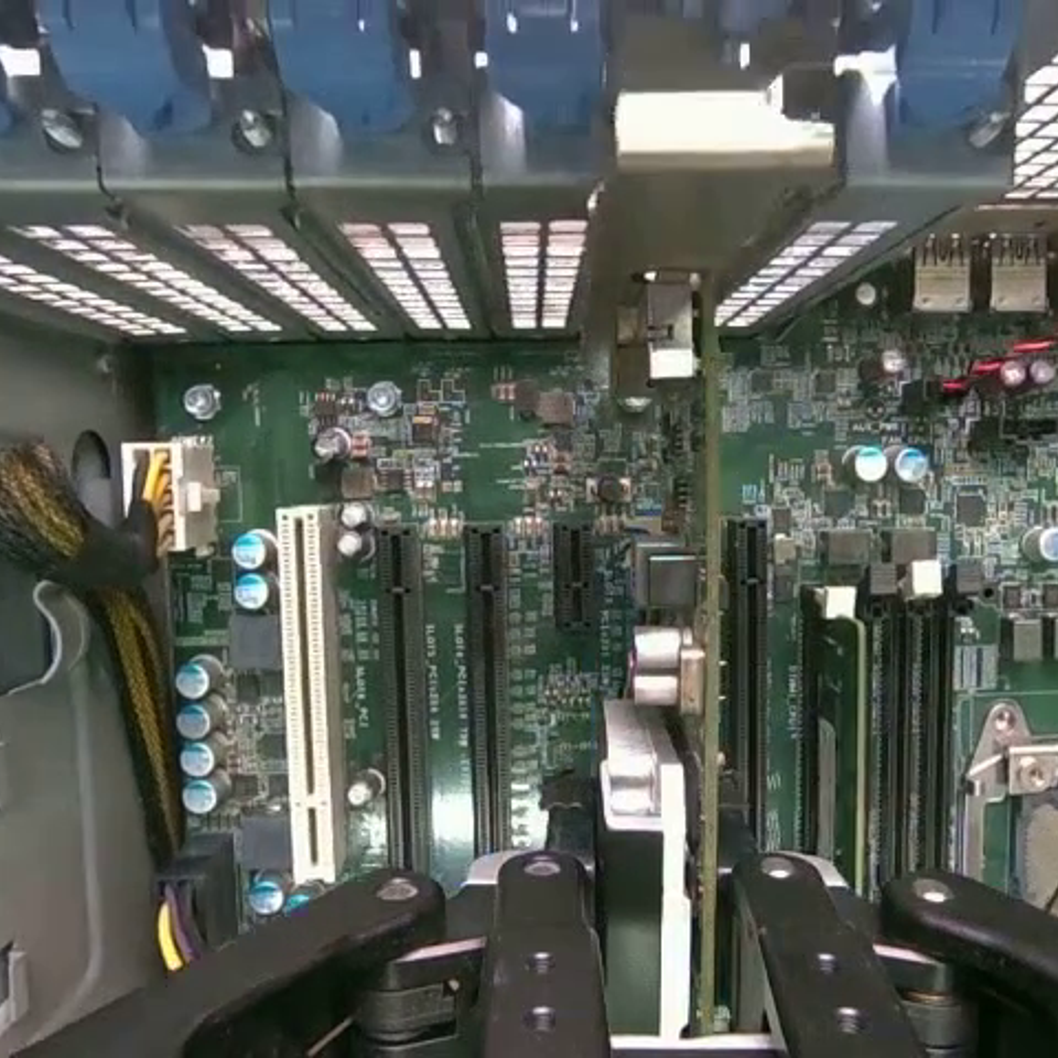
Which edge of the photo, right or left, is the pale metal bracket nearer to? right
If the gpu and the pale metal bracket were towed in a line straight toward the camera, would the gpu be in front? no
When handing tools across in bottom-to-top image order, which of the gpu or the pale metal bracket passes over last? the pale metal bracket
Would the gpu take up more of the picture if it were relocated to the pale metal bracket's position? yes
